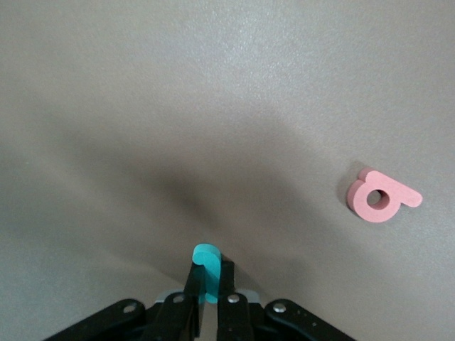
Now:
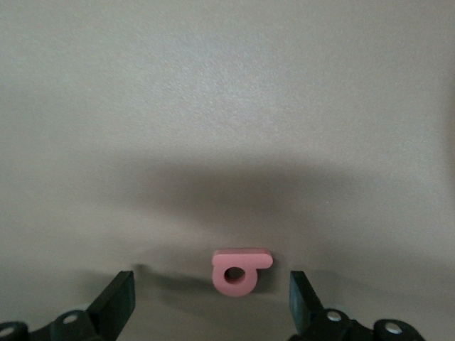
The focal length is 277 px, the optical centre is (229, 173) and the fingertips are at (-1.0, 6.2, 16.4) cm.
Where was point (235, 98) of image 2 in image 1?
out of view
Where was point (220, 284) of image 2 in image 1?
[360, 201]
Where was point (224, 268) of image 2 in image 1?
[373, 186]
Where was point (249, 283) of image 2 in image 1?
[386, 213]
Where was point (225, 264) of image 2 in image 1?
[377, 184]
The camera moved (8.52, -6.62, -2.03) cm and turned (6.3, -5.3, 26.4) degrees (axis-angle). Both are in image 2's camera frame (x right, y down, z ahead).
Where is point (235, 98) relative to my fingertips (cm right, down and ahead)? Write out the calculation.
Same point in image 1: out of view, so can't triangulate
Estimated depth ≈ 14.6 cm
Right of the camera = (x − centre x) × depth ÷ focal length = (235 − 229) × 14.6 ÷ 277 = 0.3 cm
Down from the camera = (y − centre y) × depth ÷ focal length = (98 − 173) × 14.6 ÷ 277 = -4.0 cm
Offset = (right, down, depth) − fingertips = (0.3, -4.0, 14.6) − (-1.0, 6.2, 16.4) = (1.3, -10.2, -1.8) cm
Between the fingers? no
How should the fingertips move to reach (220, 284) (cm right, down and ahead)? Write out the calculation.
Same point in image 1: (360, 201)
Lens distortion: small
Corrected for the turn = (360, 201) rotated by (-6.3, 5.3, -26.4) degrees = (399, 162)
Disparity in x = 399 − 220 = 179 px
Pixels from centre = 399 − 229 = 170 px
Depth = (focal length × move right − pixels from centre × move ahead) ÷ disparity = (277 × 8.52 − 170 × (-2.03)) ÷ 179 = (2360.04 − (-345.1)) ÷ 179 = 2705.14 ÷ 179 = 15.1 cm
Right of the camera = (x − centre x) × depth ÷ focal length = (220 − 229) × 15.1 ÷ 277 = -0.5 cm
Down from the camera = (y − centre y) × depth ÷ focal length = (284 − 173) × 15.1 ÷ 277 = 6.1 cm
Offset = (right, down, depth) − fingertips = (-0.5, 6.1, 15.1) − (-1.0, 6.2, 16.4) = (0.5, -0.1, -1.3) cm
Between the fingers? yes
